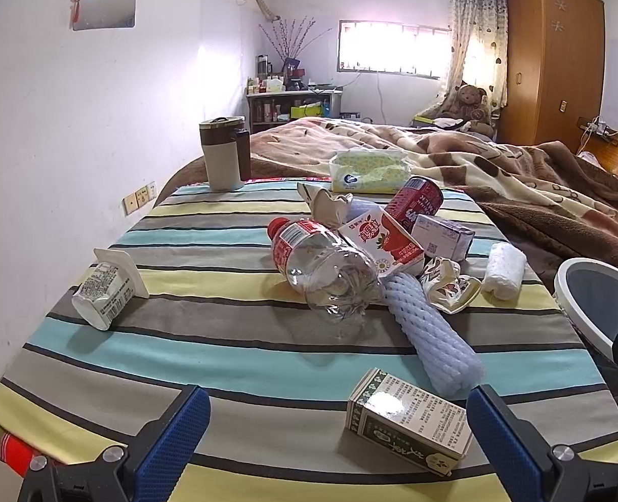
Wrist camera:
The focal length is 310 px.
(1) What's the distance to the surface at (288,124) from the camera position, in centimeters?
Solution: Depth: 147.1 centimeters.
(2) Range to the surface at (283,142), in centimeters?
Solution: I'd say 101.6 centimeters.
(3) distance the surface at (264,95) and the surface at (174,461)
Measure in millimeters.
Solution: ~2675 millimeters
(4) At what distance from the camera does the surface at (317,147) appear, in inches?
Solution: Looks like 41.3 inches.
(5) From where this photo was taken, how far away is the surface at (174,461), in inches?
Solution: It's about 2.8 inches away.
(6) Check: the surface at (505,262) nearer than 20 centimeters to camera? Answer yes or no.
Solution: no
